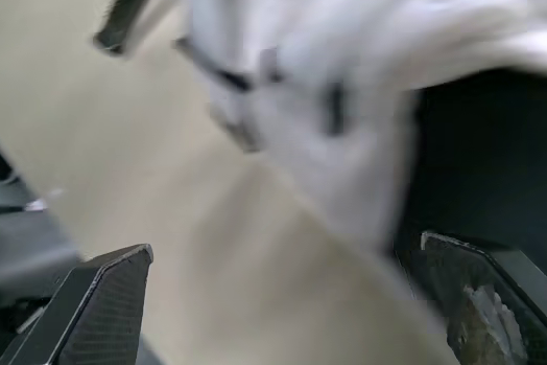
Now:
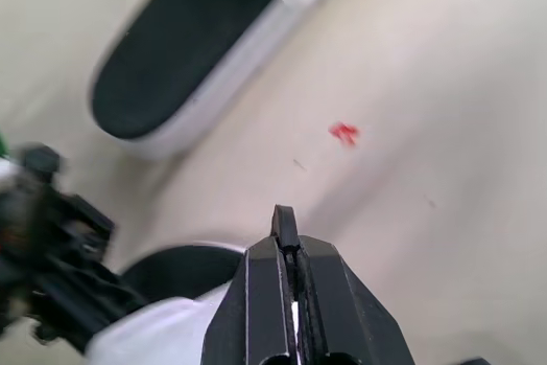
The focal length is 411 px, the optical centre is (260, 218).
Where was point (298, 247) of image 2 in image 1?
on the gripper
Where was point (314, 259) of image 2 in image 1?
on the gripper
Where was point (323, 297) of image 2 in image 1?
on the gripper
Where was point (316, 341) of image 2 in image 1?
on the gripper
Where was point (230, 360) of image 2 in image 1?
on the gripper
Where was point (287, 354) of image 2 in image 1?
on the gripper
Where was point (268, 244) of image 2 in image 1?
on the gripper
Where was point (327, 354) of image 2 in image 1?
on the gripper
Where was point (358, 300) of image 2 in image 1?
on the gripper
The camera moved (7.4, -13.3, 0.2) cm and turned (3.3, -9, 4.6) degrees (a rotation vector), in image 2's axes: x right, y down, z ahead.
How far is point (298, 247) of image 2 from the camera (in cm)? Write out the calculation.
Match in image 1: it moves with the camera, so can't triangulate
Estimated depth: about 9.0 cm
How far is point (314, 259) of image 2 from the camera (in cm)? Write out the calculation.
Match in image 1: it moves with the camera, so can't triangulate
Estimated depth: about 8.2 cm
